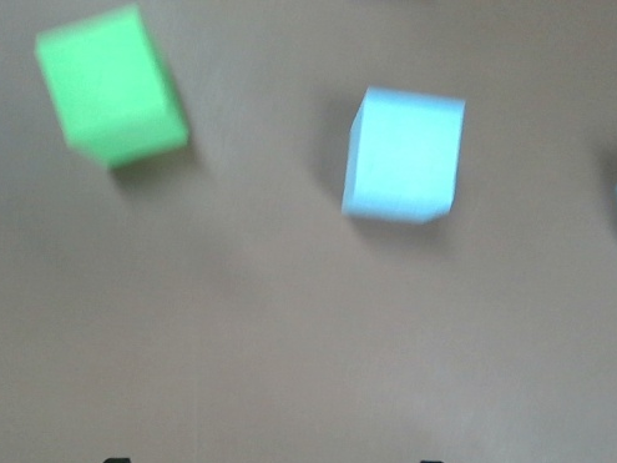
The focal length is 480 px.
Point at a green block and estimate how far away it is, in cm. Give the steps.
Pixel: (106, 75)
Edges: (55, 108), (167, 71)
Size in pixels = sqrt((167 - 55)**2 + (108 - 71)**2) = 118 px
Physical size ~ 6.9 cm
Distance from the camera = focal length * physical size / size in pixels = 480 * 6.9 / 118 = 28.1 cm
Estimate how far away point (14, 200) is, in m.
0.338
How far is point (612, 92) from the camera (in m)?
0.347
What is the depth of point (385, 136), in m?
0.286
